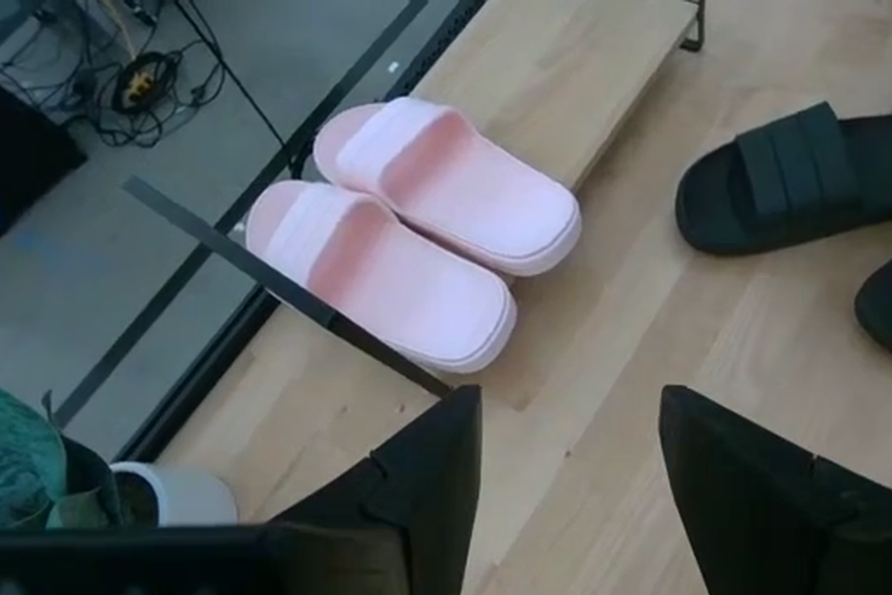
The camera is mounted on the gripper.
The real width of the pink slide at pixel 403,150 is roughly 9.2 centimetres.
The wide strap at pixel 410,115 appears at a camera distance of 44.2 centimetres.
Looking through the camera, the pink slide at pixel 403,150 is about 42.2 centimetres away.
